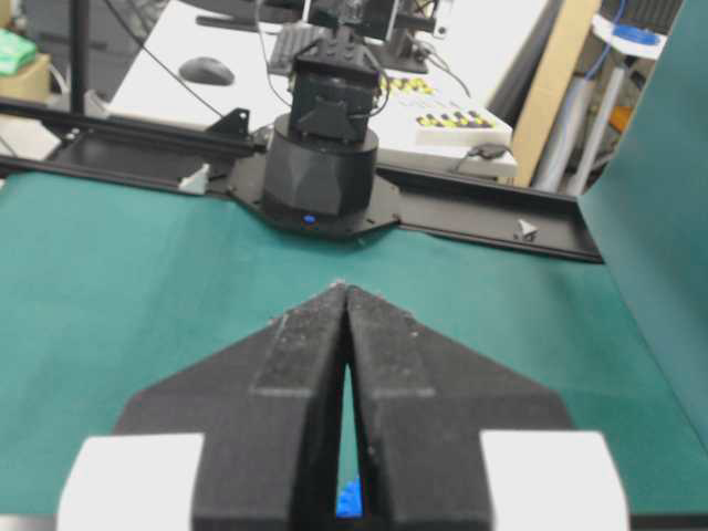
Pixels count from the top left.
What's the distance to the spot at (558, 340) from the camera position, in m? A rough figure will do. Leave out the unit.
0.67
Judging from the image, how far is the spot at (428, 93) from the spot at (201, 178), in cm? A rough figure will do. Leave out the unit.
55
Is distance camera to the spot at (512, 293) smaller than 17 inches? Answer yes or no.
No.
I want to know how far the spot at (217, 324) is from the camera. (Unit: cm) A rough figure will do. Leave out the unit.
60
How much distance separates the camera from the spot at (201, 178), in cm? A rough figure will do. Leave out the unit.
79
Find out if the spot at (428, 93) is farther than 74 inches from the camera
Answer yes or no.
No.
